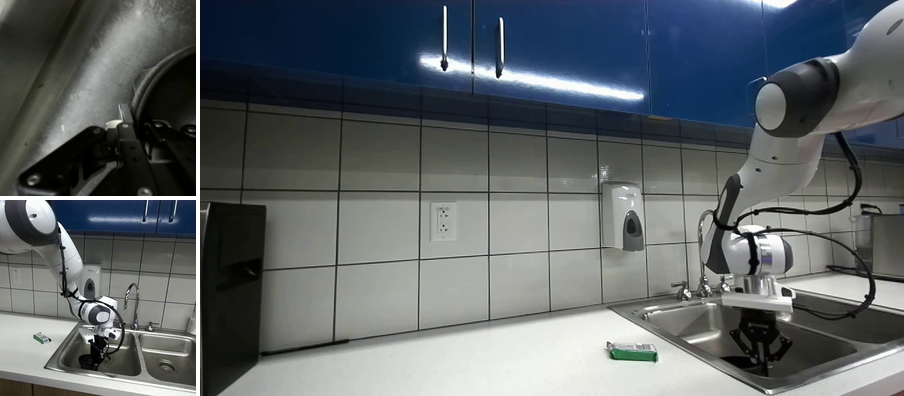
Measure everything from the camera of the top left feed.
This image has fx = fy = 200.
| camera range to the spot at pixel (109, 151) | 124 millimeters. |
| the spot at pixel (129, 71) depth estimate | 207 millimeters. |
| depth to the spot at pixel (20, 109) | 200 millimeters. |
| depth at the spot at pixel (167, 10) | 196 millimeters. |
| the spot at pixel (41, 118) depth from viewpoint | 216 millimeters. |
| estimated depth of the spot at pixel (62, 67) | 205 millimeters. |
